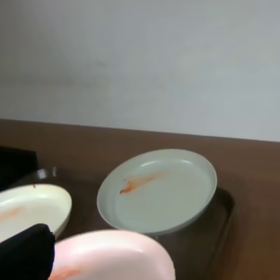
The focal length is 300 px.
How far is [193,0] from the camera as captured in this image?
576mm

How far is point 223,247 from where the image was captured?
1.242ft

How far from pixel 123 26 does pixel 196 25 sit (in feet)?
0.588

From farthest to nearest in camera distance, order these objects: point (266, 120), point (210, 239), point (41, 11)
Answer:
1. point (41, 11)
2. point (266, 120)
3. point (210, 239)

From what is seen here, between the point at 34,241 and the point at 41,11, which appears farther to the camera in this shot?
the point at 41,11

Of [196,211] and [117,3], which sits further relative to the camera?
[117,3]

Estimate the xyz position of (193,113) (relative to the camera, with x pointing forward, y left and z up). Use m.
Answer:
(0.688, -0.125, 0.061)

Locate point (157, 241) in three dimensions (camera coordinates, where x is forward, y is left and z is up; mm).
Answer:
(412, -25, -137)

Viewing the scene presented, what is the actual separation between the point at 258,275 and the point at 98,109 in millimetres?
615

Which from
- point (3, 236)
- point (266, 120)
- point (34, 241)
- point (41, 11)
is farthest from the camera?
point (41, 11)

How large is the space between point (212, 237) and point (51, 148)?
19.75 inches

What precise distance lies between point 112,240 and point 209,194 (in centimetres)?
15.3

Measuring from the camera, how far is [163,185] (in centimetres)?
50.6

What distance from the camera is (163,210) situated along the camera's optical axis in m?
0.459

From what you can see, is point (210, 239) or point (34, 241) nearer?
point (34, 241)

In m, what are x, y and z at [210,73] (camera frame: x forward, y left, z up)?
(0.623, -0.149, 0.141)

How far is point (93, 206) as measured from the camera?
0.519m

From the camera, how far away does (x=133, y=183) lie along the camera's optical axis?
52.7cm

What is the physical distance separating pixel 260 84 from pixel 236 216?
28.7cm

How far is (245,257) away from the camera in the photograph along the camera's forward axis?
0.355m

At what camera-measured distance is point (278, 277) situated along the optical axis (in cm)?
32.0

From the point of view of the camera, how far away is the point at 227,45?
0.576m

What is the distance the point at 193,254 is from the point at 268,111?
352 millimetres
